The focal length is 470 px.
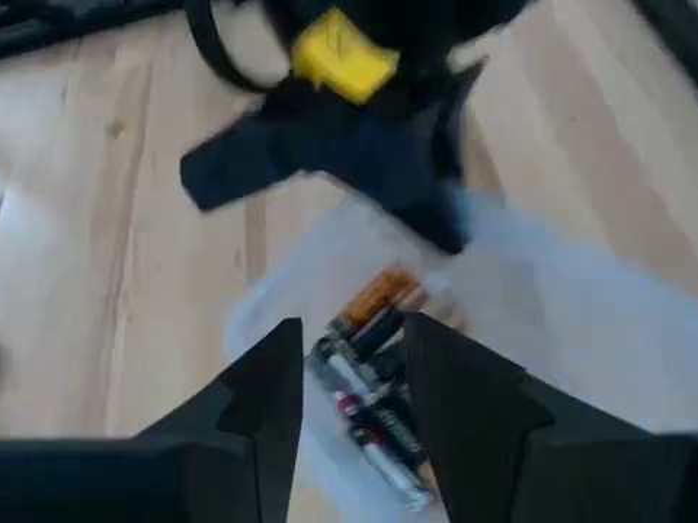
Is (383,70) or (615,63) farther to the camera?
(615,63)

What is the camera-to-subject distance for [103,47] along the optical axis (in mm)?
453

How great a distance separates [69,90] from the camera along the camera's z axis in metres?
0.427

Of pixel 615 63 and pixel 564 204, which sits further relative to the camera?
pixel 615 63

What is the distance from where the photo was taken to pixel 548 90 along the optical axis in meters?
0.353

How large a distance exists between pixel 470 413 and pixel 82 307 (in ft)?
1.047

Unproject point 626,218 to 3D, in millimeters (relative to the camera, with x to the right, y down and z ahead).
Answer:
(168, -26, 299)

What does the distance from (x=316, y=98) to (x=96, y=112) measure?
0.353 meters

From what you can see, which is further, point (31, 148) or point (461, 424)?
point (31, 148)

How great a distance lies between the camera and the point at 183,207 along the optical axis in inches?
13.60

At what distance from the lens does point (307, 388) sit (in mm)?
272

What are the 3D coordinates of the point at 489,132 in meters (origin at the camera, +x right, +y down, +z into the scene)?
(0.099, -0.092, 0.342)

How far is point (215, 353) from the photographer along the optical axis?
0.946ft

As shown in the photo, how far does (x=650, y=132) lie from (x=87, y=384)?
404 mm

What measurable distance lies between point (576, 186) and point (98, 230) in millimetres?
341

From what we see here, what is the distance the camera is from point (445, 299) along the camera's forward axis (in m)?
0.288

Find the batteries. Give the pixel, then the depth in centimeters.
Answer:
(374, 381), 23.1 centimeters

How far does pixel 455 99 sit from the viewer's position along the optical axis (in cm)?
20.6
